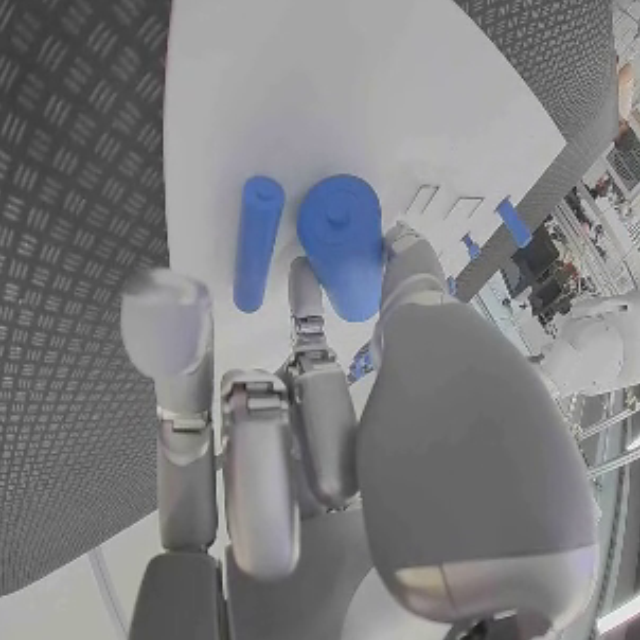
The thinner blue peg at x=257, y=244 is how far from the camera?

About 10 cm.

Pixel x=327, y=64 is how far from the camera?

About 8 cm.

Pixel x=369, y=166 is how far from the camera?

About 12 cm.

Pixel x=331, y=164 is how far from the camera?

About 11 cm.

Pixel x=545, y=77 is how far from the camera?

About 13 cm.

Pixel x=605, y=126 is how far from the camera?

About 26 cm.

